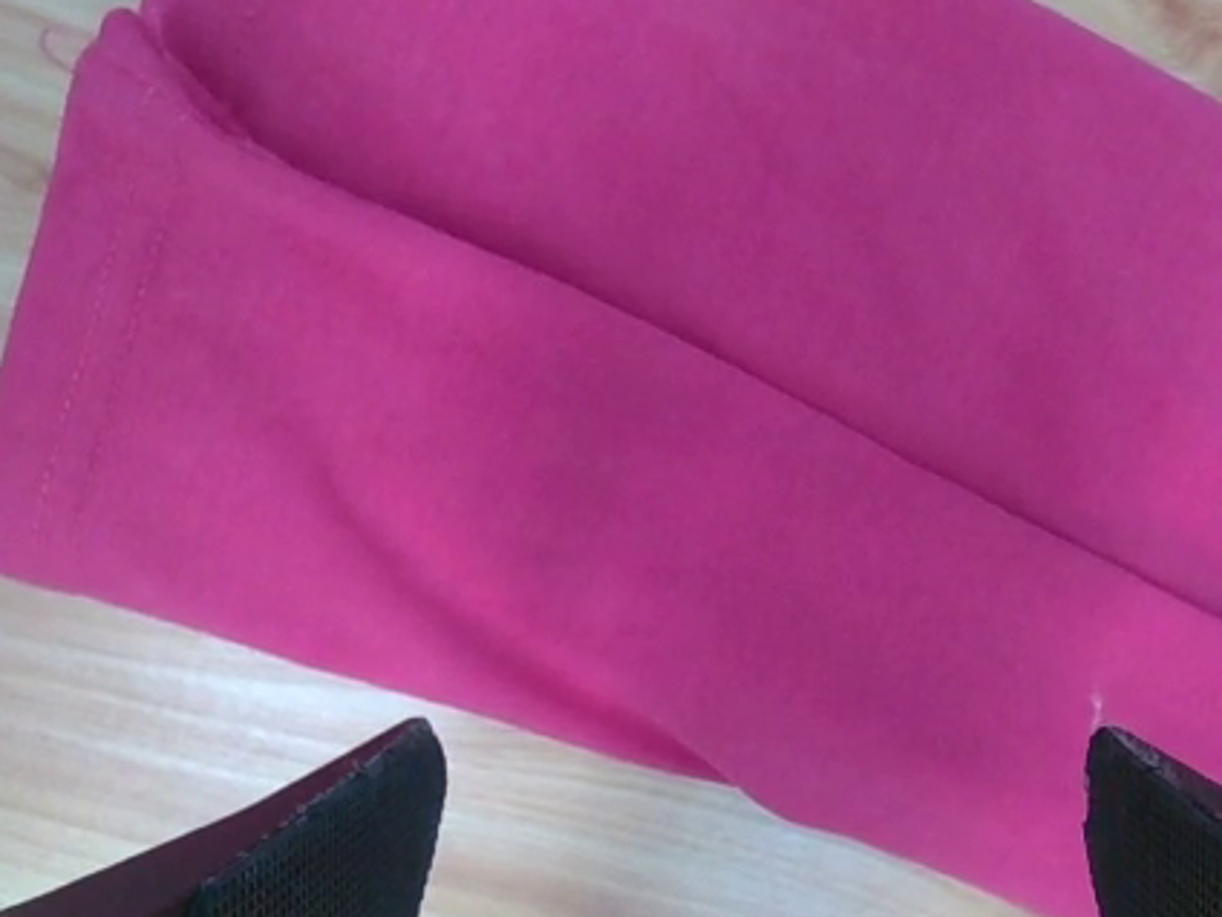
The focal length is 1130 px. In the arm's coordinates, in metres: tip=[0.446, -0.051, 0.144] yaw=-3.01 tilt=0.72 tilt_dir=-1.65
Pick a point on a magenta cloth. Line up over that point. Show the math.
Magenta cloth: pixel (687, 338)
Going straight down, the gripper lands at: (671, 607)
Gap right in the picture ~ 0.003 m
Gap up in the picture ~ 0.063 m
Picture right, in the arm's axes = (cos(yaw), sin(yaw)) = (cos(-3.01), sin(-3.01)) = (-0.991, -0.131)
Picture up, in the arm's axes = (-sin(yaw), cos(yaw)) = (0.131, -0.991)
Move = gap right * picture right + gap up * picture up = 0.003 * (-0.991, -0.131) + 0.063 * (0.131, -0.991) = (0.005, -0.063) m
Goal = tip + move = (0.446, -0.051) + (0.005, -0.063) = (0.451, -0.114) m
Length of the move = sqrt(0.005**2 + (-0.063)**2) = 0.063 m
Lined up before moving (within 0.02 m)? 0.063 >= 0.02, so no
